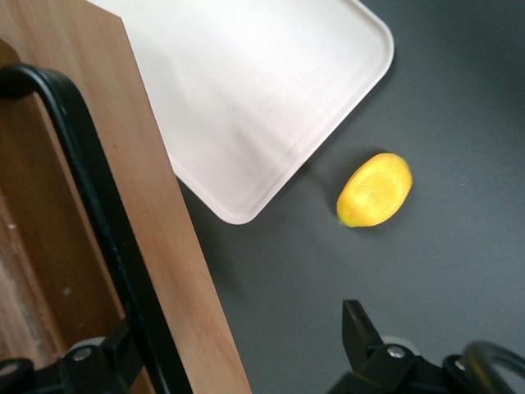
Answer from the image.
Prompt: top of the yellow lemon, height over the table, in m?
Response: Roughly 0.042m

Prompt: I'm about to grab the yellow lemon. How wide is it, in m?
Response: Roughly 0.055m

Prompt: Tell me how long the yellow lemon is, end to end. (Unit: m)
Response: Roughly 0.085m

